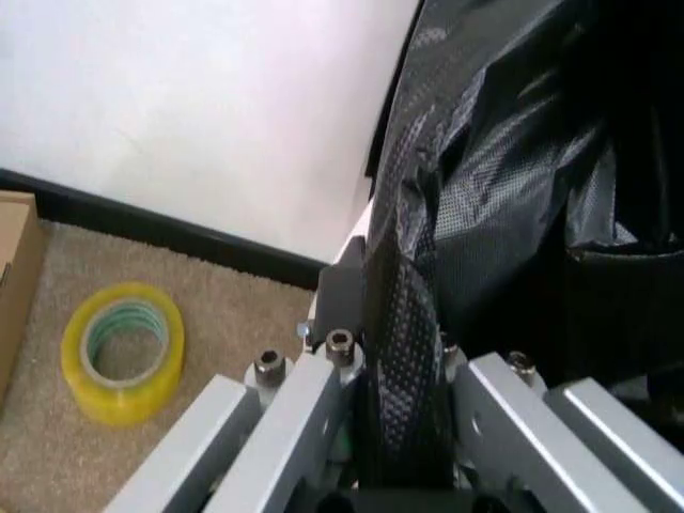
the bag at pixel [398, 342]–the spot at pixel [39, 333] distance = 49.0 cm.
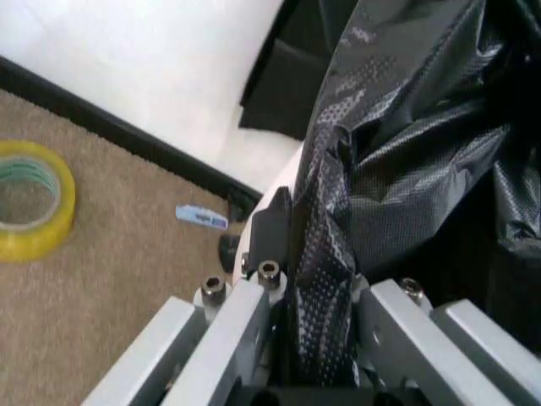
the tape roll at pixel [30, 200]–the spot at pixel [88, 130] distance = 13.0 cm.
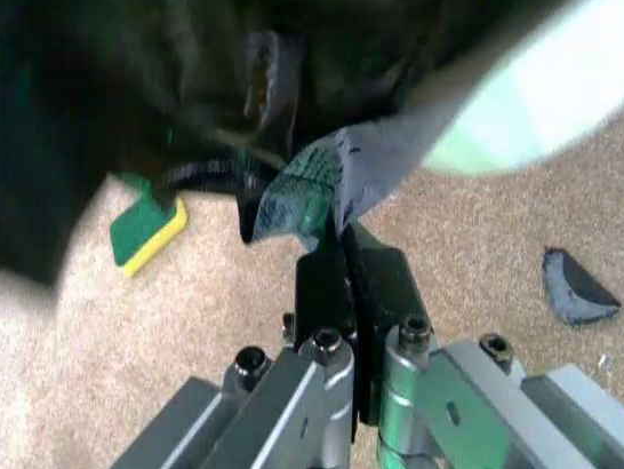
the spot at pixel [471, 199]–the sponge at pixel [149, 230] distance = 44.4 cm.
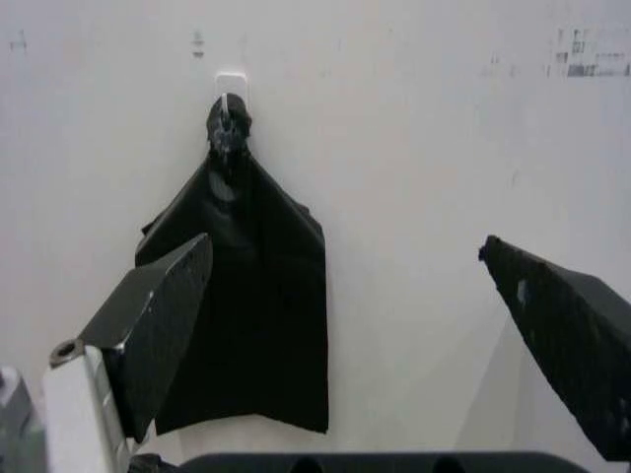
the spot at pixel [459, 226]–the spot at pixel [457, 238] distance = 1.7 cm.
